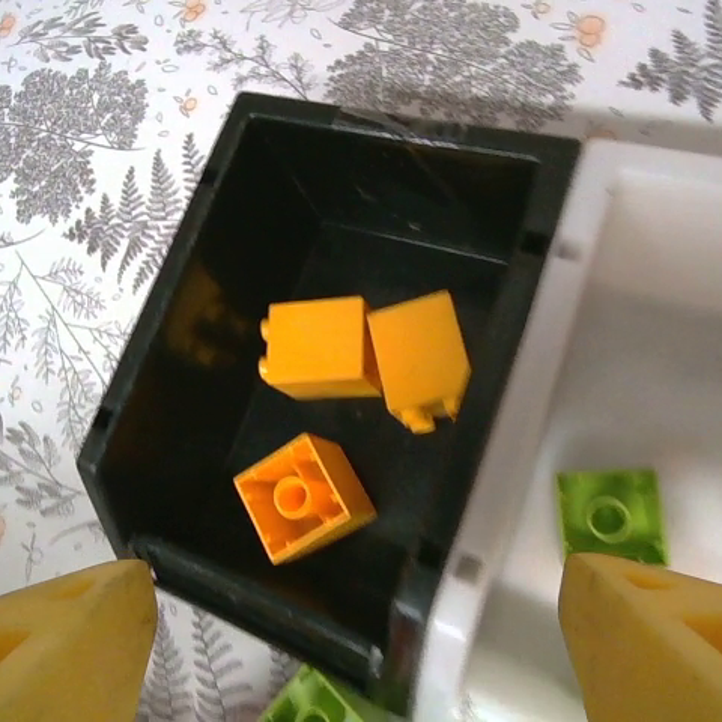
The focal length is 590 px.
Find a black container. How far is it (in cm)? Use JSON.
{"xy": [152, 453], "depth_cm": 20.9}
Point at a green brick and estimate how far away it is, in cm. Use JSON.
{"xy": [609, 516], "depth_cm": 18.9}
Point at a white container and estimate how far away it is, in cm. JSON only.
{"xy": [707, 378], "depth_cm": 21.1}
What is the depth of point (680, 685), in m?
0.062
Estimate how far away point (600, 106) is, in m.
0.251
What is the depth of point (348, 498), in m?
0.203
